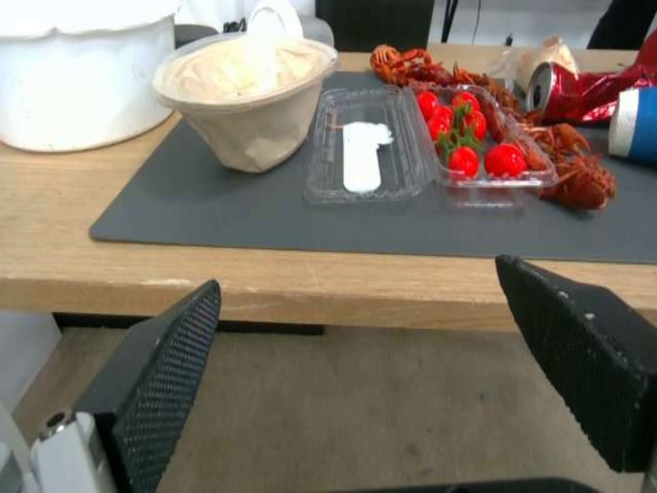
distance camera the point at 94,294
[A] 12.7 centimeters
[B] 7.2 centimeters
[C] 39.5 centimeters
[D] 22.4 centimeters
D
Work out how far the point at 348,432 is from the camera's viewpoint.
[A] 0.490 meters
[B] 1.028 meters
B
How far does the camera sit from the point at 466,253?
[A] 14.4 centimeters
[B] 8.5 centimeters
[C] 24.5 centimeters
C
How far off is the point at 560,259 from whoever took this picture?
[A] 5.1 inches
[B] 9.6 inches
B
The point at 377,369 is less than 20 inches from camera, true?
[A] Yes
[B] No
B
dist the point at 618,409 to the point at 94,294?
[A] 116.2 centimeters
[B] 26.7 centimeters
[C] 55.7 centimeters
B
